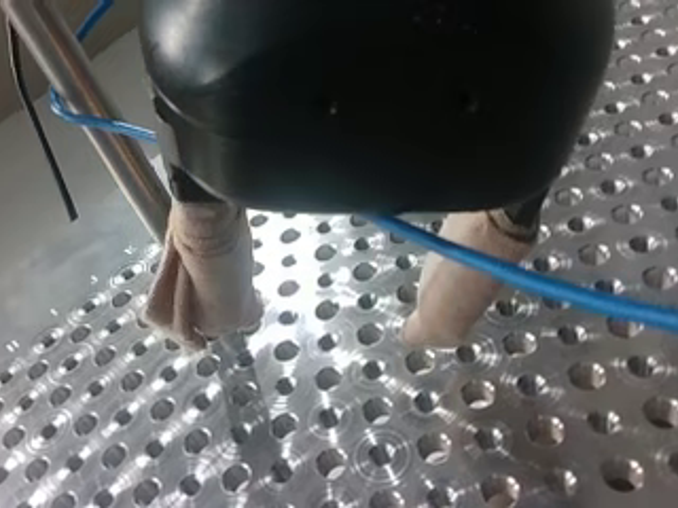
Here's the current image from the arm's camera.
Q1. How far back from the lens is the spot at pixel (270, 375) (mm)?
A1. 202 mm

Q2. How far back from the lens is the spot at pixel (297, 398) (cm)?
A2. 19.2 cm

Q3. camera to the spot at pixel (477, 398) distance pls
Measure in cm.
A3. 17.9 cm

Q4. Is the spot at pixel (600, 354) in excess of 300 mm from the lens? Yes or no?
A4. no

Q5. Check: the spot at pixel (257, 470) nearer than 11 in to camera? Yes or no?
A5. yes

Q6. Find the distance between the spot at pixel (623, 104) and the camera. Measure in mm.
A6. 247 mm

